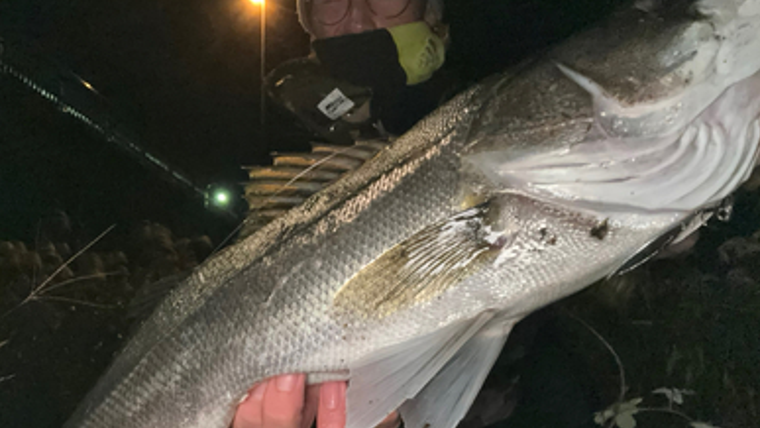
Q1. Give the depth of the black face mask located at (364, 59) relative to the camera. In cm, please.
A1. 69.2 cm

